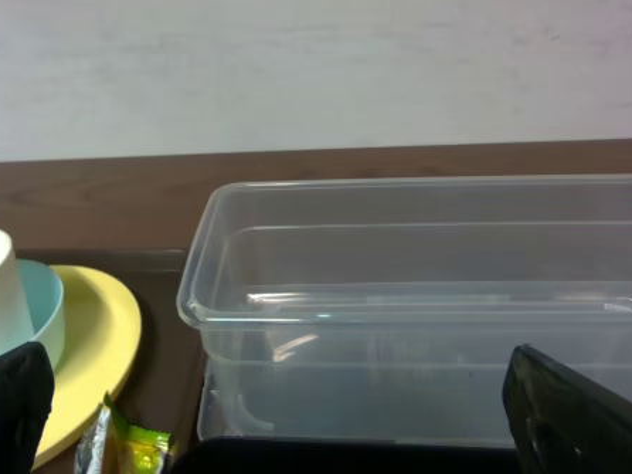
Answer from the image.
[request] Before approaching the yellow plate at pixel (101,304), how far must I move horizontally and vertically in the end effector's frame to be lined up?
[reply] 0.131 m left and 0.134 m down
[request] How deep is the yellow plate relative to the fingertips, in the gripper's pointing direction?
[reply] 0.217 m
